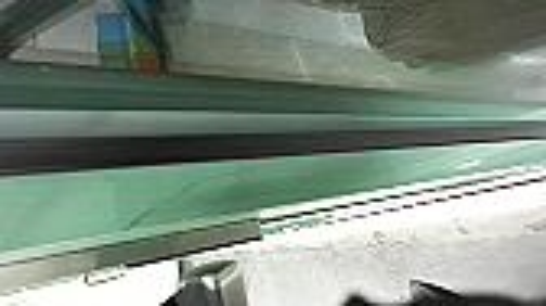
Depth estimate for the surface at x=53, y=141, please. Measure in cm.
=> Maybe 12.1 centimeters.
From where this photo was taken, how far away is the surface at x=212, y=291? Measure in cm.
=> The camera is 13.4 centimeters from the surface at x=212, y=291.
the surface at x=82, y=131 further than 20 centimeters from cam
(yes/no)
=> No
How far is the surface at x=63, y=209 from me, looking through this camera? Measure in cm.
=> 13.1 centimeters.
